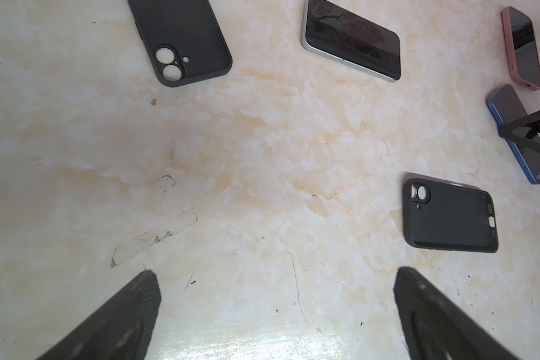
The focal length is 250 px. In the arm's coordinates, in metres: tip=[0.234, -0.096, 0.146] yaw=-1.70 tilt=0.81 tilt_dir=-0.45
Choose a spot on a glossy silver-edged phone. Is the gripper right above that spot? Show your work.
Glossy silver-edged phone: pixel (340, 35)
Going straight down, the gripper lands at: (222, 252)
Error right in the image ≈ 0.129 m
Error up in the image ≈ 0.232 m
Image right, in the arm's axes = (cos(yaw), sin(yaw)) = (cos(-1.70), sin(-1.70)) = (-0.129, -0.992)
Image up, in the arm's axes = (-sin(yaw), cos(yaw)) = (0.992, -0.129)
Move = error right × image right + error up × image up = 0.129 × (-0.129, -0.992) + 0.232 × (0.992, -0.129) = (0.214, -0.158) m
New position = tip + move = (0.234, -0.096) + (0.214, -0.158) = (0.448, -0.254) m
Distance to move = √(0.214² + (-0.158)²) = 0.266 m
Lined up (within 0.02 m)? 0.266 ≥ 0.02, so no
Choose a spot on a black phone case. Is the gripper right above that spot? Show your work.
Black phone case: pixel (172, 12)
Going straight down, the gripper lands at: (222, 252)
Error right in the image ≈ -0.063 m
Error up in the image ≈ 0.211 m
Image right, in the arm's axes = (cos(yaw), sin(yaw)) = (cos(-1.70), sin(-1.70)) = (-0.129, -0.992)
Image up, in the arm's axes = (-sin(yaw), cos(yaw)) = (0.992, -0.129)
Move = error right × image right + error up × image up = -0.063 × (-0.129, -0.992) + 0.211 × (0.992, -0.129) = (0.217, 0.035) m
New position = tip + move = (0.234, -0.096) + (0.217, 0.035) = (0.451, -0.061) m
Distance to move = √(0.217² + 0.035²) = 0.220 m
Lined up (within 0.02 m)? 0.220 ≥ 0.02, so no
